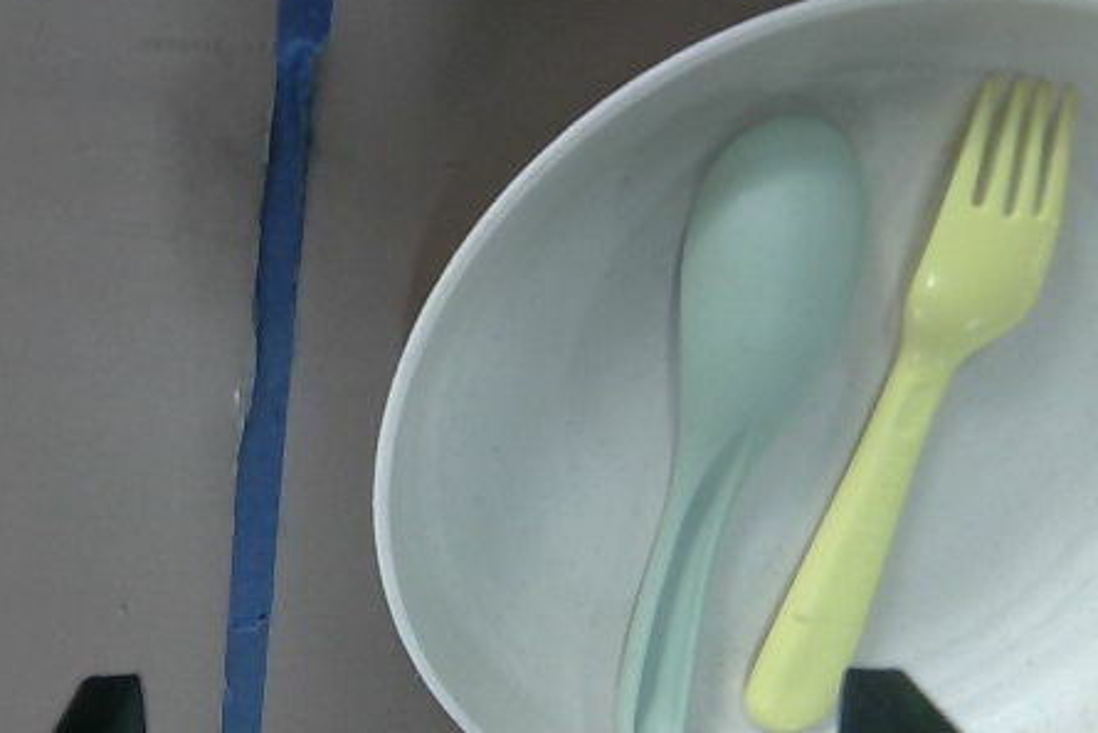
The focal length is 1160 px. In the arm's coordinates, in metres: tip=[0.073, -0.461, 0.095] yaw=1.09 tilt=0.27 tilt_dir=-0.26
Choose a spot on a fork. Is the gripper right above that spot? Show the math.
Fork: at (993, 238)
Spot straight below the gripper: (444, 410)
Offset right in the image ≈ 0.106 m
Offset up in the image ≈ 0.034 m
Image right, in the arm's axes = (cos(yaw), sin(yaw)) = (cos(1.09), sin(1.09)) = (0.462, 0.887)
Image up, in the arm's axes = (-sin(yaw), cos(yaw)) = (-0.887, 0.462)
Move = offset right * image right + offset up * image up = 0.106 * (0.462, 0.887) + 0.034 * (-0.887, 0.462) = (0.019, 0.110) m
New position = tip + move = (0.073, -0.461) + (0.019, 0.110) = (0.092, -0.351) m
Distance to move = sqrt(0.019^2 + 0.110^2) = 0.112 m
Lined up (within 0.02 m)? 0.112 >= 0.02, so no
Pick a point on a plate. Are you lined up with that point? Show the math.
Plate: at (1025, 603)
Spot straight below the gripper: (444, 410)
Offset right in the image ≈ 0.140 m
Offset up in the image ≈ -0.062 m
Image right, in the arm's axes = (cos(yaw), sin(yaw)) = (cos(1.09), sin(1.09)) = (0.462, 0.887)
Image up, in the arm's axes = (-sin(yaw), cos(yaw)) = (-0.887, 0.462)
Move = offset right * image right + offset up * image up = 0.140 * (0.462, 0.887) + (-0.062) * (-0.887, 0.462) = (0.120, 0.096) m
New position = tip + move = (0.073, -0.461) + (0.120, 0.096) = (0.193, -0.365) m
Distance to move = sqrt(0.120^2 + 0.096^2) = 0.154 m
Lined up (within 0.02 m)? 0.154 >= 0.02, so no
